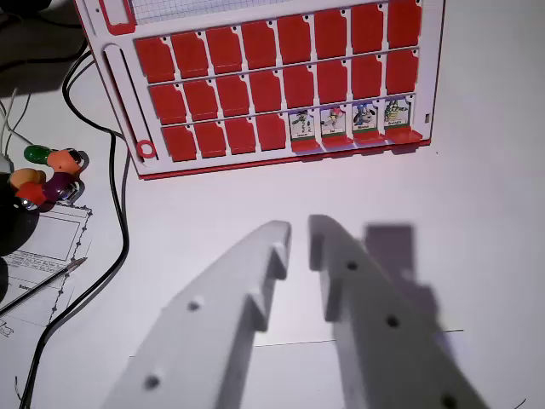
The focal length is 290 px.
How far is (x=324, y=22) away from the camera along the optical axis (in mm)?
252

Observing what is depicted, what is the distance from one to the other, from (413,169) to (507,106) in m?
0.13

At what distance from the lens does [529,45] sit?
0.34 m

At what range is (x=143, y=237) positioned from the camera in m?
0.30

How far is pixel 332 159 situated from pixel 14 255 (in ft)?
1.15

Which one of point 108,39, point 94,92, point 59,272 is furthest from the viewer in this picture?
point 94,92

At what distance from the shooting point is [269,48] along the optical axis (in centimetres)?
26.1

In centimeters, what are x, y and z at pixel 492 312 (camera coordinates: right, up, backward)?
(19.2, -10.4, -25.8)

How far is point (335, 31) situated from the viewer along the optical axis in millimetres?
256

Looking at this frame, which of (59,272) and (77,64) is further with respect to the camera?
(77,64)

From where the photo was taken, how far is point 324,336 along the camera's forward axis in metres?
0.26

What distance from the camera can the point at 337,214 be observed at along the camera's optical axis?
297mm

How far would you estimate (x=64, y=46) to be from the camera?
0.40 metres

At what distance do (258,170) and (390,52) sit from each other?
167mm

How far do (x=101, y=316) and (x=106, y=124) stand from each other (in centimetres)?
21.3

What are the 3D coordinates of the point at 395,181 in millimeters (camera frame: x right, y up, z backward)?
(125, 12, -303)

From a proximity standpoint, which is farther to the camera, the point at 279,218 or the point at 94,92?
the point at 94,92

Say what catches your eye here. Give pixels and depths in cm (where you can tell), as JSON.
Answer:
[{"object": "pencil", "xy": [47, 283], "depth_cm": 29.8}, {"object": "printed sheet", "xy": [43, 247], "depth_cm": 31.0}, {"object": "black cable", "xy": [113, 173]}]
